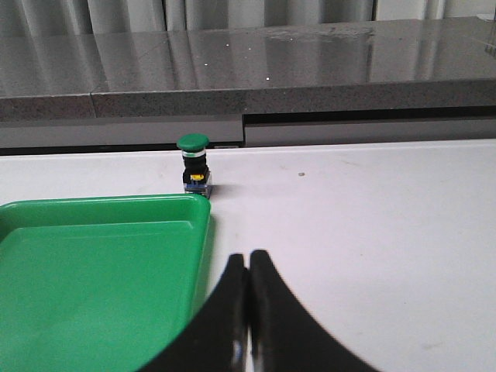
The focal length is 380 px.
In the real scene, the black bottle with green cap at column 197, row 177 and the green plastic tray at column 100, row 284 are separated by 16cm, point to point.
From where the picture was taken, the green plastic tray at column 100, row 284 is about 36cm away.
